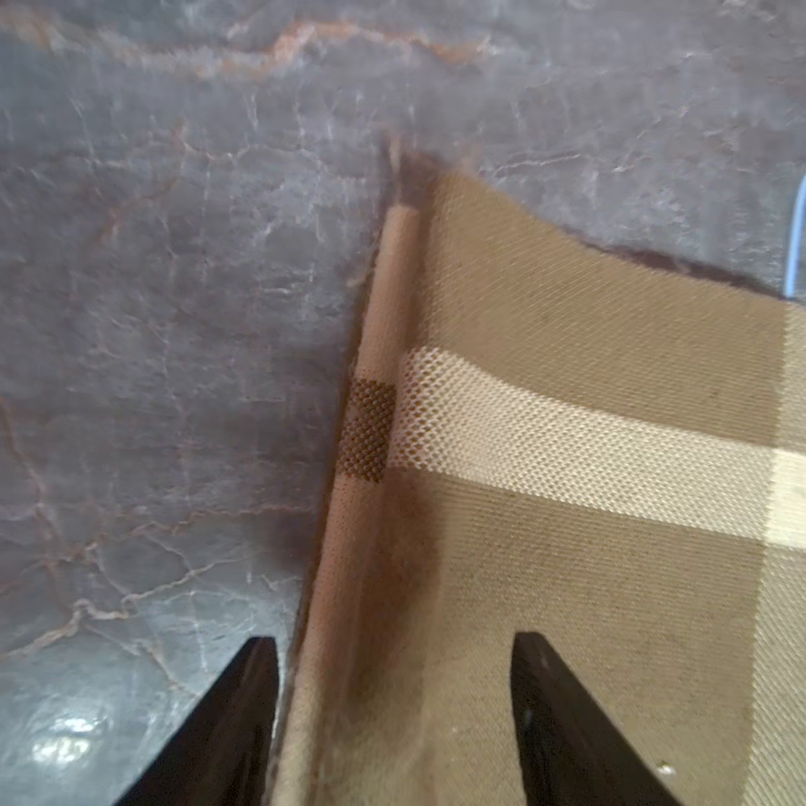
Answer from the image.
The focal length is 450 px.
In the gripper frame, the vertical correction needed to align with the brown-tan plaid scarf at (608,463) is 2 millimeters up.
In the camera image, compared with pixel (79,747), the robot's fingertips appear higher.
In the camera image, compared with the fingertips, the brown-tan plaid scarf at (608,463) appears higher.
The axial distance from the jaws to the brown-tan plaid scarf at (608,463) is 64 millimeters.
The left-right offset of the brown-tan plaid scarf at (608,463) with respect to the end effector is 72 millimeters right.
